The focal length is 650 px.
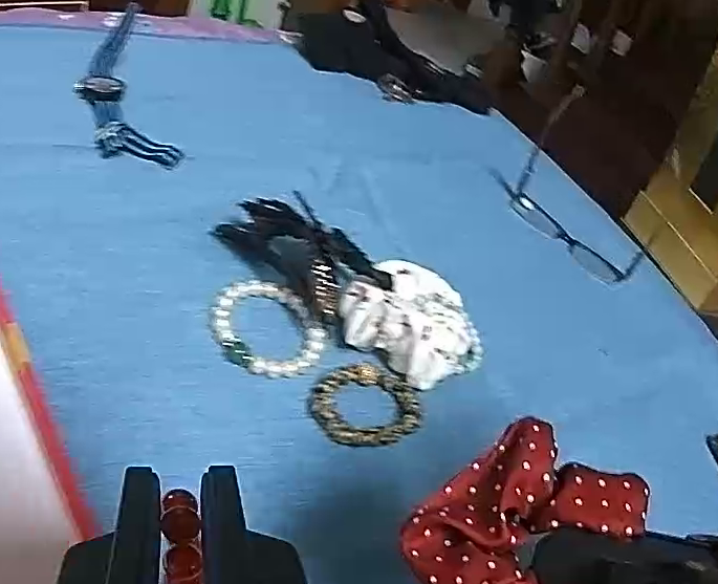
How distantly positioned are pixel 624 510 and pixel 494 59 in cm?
342.9

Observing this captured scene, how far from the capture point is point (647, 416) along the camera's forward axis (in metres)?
0.441

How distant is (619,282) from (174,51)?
1.682 ft

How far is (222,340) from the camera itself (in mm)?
348

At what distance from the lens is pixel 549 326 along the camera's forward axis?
480 mm

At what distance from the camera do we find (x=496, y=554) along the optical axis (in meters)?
0.172

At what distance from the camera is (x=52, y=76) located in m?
0.526

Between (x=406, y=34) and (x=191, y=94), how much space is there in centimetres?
360.7

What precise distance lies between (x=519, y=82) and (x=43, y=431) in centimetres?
335.3

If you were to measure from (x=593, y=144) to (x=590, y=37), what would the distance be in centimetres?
94.9

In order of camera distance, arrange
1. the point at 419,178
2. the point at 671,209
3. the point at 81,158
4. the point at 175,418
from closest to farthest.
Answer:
the point at 175,418 < the point at 81,158 < the point at 419,178 < the point at 671,209

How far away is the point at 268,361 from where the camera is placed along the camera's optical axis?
0.346 metres

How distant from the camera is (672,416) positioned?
0.454 meters

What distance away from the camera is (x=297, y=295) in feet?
1.254

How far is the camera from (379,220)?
1.664 ft

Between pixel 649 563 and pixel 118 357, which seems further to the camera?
pixel 118 357

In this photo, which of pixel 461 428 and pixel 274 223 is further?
pixel 274 223

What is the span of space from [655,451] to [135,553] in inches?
16.46

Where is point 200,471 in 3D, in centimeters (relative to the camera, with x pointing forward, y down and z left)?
(28.3, 8.3, 7.1)

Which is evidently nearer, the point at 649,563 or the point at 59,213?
the point at 649,563

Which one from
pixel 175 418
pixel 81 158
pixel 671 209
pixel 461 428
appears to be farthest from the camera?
pixel 671 209

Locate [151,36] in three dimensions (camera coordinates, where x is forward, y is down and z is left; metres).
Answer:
(0.667, -0.296, 0.222)

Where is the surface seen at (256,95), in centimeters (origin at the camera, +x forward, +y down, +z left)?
(61.7, -19.5, 9.6)
